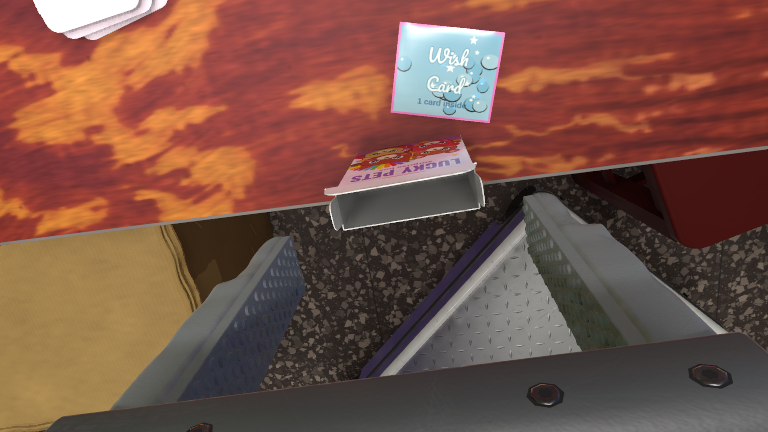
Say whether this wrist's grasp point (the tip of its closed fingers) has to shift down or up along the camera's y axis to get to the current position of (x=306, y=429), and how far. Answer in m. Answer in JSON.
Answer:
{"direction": "down", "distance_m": 0.019}

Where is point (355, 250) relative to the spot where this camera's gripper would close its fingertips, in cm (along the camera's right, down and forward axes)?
(-7.8, 7.1, 95.4)

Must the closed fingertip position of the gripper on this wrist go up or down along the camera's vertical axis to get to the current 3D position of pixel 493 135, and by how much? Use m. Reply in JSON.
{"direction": "up", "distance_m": 0.061}

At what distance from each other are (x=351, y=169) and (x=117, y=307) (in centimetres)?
69.2

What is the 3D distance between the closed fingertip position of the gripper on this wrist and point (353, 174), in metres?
0.077

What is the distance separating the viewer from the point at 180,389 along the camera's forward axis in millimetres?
102

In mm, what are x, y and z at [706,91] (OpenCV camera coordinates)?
(188, -72, 278)

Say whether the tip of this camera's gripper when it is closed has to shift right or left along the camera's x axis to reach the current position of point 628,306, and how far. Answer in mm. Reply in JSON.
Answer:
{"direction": "right", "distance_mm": 40}

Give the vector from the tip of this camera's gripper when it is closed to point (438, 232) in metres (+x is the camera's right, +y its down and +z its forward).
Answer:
(0.117, 0.027, 0.924)

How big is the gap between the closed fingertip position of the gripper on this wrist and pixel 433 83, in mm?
137

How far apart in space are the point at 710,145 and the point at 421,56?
0.598 ft

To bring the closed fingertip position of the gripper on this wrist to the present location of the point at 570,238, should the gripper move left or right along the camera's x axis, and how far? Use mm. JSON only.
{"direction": "right", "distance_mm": 42}

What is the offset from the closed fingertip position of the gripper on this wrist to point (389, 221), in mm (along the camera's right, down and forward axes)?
(-7, -8, 42)

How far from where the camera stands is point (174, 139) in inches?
12.25

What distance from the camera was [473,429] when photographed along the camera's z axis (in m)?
0.061

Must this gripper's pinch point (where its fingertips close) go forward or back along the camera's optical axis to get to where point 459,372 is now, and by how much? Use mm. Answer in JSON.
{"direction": "back", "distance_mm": 113}

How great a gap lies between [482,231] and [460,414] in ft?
3.473

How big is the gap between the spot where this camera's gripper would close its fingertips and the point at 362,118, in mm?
135

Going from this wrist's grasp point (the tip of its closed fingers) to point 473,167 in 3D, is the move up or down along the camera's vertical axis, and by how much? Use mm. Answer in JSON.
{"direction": "up", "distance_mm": 30}

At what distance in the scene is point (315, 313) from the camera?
1205 mm
